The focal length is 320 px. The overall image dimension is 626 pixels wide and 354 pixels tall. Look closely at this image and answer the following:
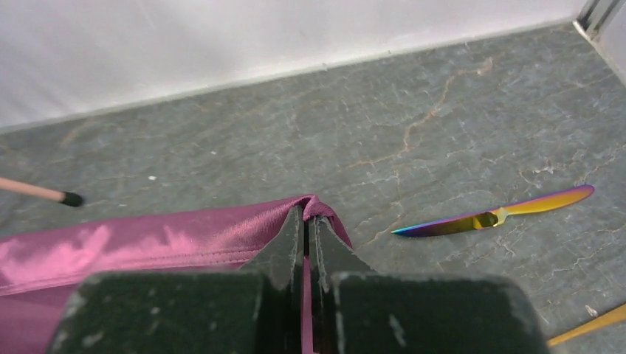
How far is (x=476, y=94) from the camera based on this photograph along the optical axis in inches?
16.84

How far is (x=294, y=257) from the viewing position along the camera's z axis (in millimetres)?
87

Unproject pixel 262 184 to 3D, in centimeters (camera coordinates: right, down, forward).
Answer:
(-6.5, 0.8, 42.3)

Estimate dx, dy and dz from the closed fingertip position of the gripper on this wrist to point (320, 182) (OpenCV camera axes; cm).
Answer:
(1.3, -1.1, 25.9)

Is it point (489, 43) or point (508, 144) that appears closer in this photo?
point (508, 144)

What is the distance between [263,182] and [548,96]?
0.38 meters

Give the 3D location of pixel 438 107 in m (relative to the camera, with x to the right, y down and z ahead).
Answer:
(0.172, -0.096, 0.429)

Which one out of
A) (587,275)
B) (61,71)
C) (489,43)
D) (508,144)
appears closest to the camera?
(587,275)

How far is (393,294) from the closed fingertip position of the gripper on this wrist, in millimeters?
117

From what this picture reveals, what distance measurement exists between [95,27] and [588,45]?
0.68 metres

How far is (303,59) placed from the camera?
20.16 inches

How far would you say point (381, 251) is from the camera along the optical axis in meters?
0.35

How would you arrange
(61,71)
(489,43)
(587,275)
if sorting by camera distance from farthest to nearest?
1. (61,71)
2. (489,43)
3. (587,275)

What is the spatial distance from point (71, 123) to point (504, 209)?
0.68 m

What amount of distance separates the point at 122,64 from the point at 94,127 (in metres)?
0.12

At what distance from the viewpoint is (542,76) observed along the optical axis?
0.42 meters

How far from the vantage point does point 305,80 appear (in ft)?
1.64

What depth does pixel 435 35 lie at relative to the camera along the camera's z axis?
1.584 ft

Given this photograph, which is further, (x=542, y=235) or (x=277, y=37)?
(x=277, y=37)

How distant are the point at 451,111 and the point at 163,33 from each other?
42.1cm

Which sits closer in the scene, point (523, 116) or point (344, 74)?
point (523, 116)

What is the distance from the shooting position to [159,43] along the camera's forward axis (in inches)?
18.76

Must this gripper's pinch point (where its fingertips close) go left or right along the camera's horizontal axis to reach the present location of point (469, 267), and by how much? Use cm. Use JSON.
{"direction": "right", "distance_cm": 16.5}

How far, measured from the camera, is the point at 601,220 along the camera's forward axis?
1.072ft

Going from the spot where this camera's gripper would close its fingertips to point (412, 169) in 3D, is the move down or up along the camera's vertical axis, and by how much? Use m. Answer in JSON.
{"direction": "up", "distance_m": 0.027}

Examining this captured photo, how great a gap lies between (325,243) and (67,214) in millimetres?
514

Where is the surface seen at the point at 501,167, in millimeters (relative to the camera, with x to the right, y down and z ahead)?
(224, -12, 373)
